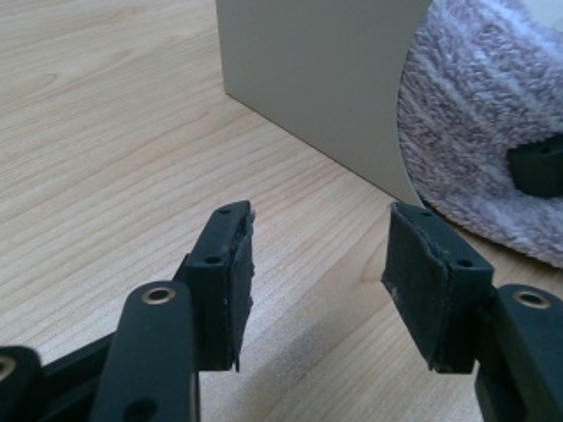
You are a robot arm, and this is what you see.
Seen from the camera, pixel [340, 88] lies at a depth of 0.164 m.
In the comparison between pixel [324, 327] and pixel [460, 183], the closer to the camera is pixel [324, 327].
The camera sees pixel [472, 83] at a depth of 0.136 m.
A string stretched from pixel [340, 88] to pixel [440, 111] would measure 0.043 m.
